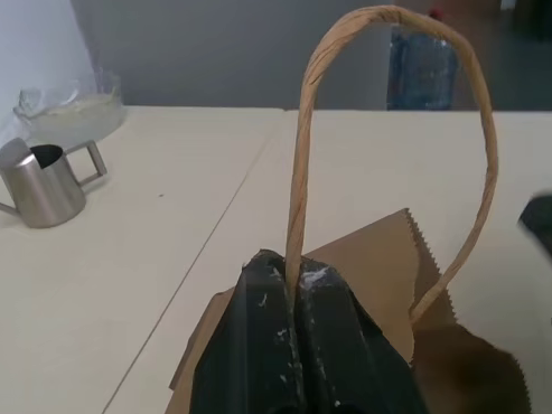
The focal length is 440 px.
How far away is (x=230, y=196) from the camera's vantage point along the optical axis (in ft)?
1.680

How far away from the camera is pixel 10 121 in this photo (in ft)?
2.267

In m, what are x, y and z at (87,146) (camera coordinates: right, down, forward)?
(-0.228, -0.074, 0.525)

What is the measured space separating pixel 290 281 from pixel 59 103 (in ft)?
2.582

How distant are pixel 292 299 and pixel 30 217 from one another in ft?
1.666

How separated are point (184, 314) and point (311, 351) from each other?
31.9 cm

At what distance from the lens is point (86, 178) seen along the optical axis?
1.819 feet

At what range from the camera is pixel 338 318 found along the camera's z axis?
0.069 m

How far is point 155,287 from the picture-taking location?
1.305 ft

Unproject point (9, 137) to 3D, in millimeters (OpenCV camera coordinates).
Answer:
(-431, -114, 690)

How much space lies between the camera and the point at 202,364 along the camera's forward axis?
6.8cm

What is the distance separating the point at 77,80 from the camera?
32.08 inches

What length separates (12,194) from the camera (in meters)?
0.483

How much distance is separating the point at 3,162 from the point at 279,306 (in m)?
0.499

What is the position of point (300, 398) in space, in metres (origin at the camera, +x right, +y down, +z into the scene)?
(0.003, 0.026, 0.058)

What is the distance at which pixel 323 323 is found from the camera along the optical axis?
6.7 centimetres
